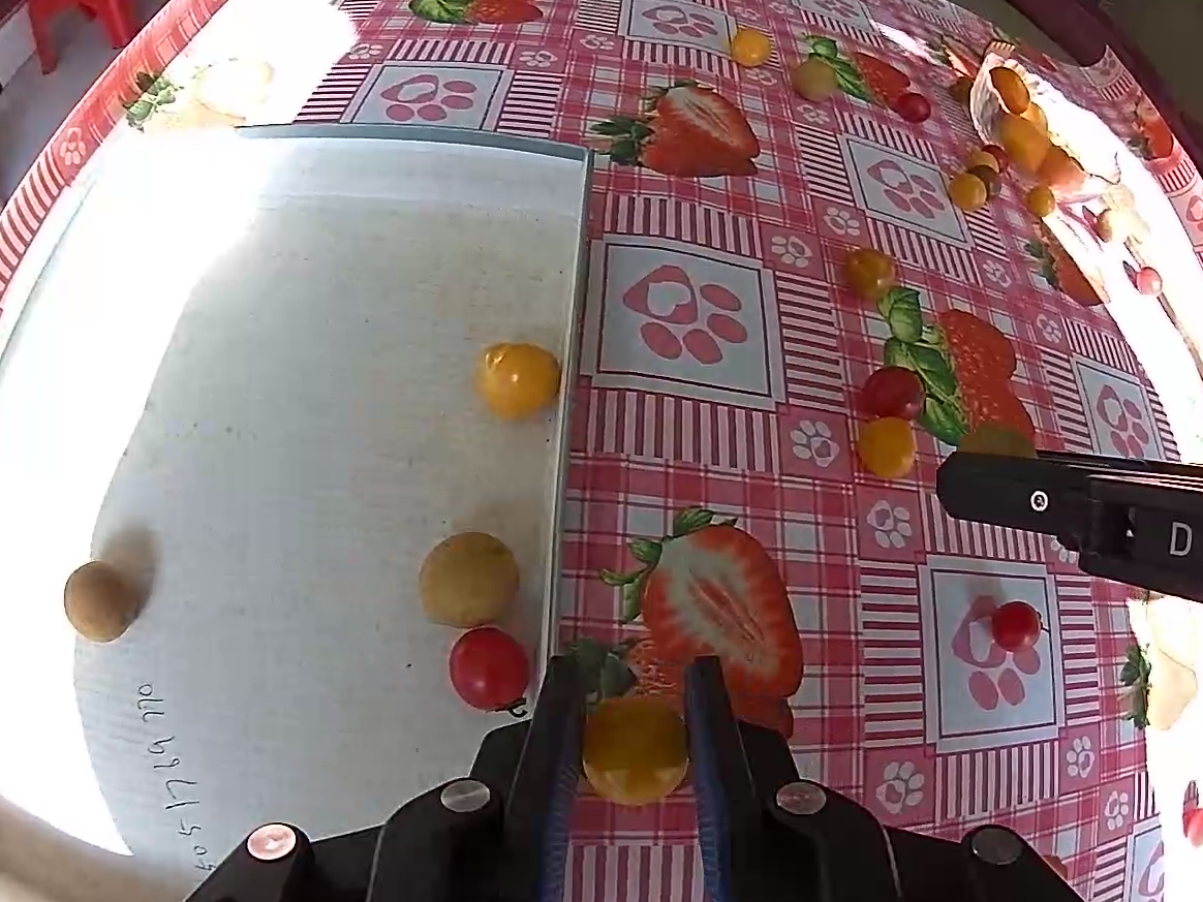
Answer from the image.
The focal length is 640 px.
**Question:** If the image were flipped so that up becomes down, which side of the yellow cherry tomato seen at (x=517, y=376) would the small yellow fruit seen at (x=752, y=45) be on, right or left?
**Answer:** right

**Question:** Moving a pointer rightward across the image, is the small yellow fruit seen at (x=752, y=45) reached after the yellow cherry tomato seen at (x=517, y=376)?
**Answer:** yes

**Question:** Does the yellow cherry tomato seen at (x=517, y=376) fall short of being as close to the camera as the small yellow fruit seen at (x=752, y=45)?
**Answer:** no

